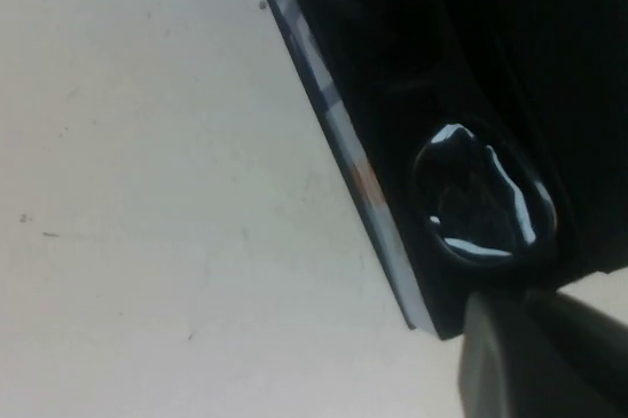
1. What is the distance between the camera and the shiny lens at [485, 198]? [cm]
25 cm.
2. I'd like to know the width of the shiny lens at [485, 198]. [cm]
4 cm.
